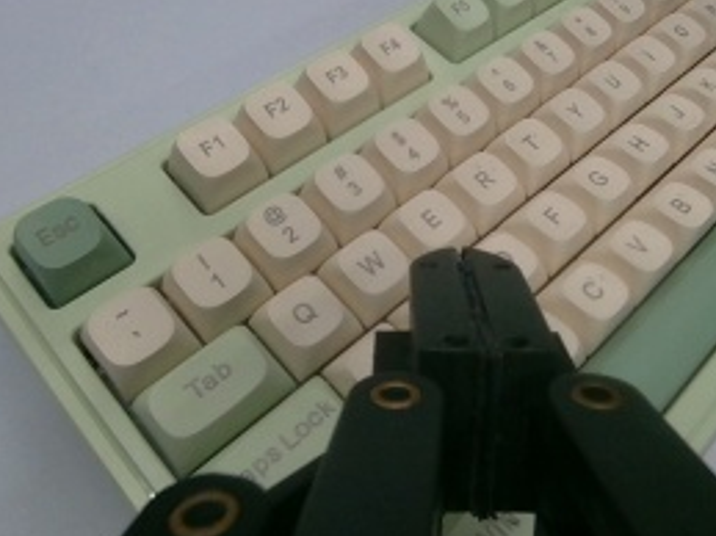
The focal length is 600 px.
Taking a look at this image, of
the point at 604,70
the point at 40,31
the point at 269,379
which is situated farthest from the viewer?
the point at 40,31

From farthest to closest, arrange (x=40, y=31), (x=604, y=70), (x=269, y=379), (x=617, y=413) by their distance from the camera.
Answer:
(x=40, y=31), (x=604, y=70), (x=269, y=379), (x=617, y=413)

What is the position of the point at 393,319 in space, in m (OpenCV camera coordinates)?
(0.008, 0.011, 0.133)

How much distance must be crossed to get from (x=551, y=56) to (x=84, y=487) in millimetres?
164

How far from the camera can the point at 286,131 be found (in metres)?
0.148

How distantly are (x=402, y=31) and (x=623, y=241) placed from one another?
0.083 meters

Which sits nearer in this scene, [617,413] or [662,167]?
[617,413]

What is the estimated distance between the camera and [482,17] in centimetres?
17.4

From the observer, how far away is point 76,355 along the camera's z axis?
0.125 meters

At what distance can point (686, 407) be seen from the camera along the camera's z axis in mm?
124

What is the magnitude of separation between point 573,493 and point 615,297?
0.270 ft

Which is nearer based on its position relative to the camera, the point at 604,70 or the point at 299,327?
the point at 299,327

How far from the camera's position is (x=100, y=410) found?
0.120 m

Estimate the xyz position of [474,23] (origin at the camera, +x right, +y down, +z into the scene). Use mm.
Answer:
(34, -71, 172)

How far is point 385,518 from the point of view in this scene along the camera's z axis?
2.03 inches

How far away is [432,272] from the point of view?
0.089 metres

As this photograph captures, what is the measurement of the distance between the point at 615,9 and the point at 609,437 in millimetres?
167

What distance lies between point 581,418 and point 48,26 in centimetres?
23.6

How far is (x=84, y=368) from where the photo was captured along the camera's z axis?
12.3 centimetres

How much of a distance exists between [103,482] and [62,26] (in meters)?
0.169

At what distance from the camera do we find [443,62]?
0.176m

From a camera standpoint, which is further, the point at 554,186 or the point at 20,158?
the point at 20,158

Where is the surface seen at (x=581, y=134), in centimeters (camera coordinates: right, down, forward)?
(6.1, -3.6, 15.8)
